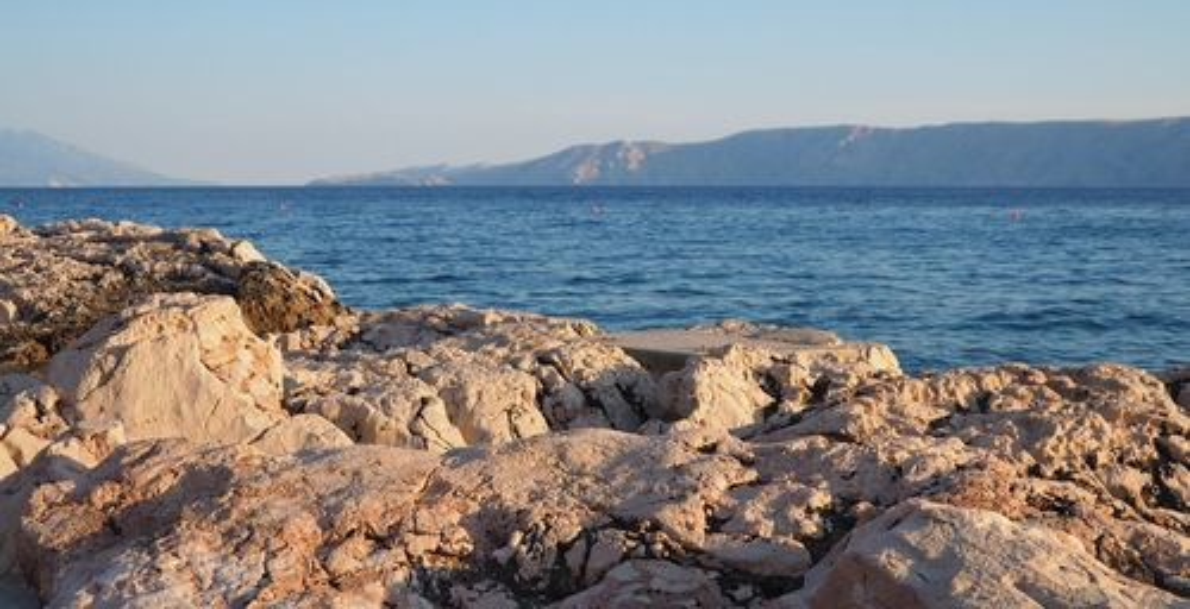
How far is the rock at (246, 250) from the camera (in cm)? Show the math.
Edges: (232, 255), (264, 255)
Real span ≈ 28.7 cm
Span in the image = 264 - 232 = 32 px
Focal length ≈ 1310 px
Distance from the camera = focal length · real span / span in the image = 1310 · 28.7 / 32 = 1174.9 cm
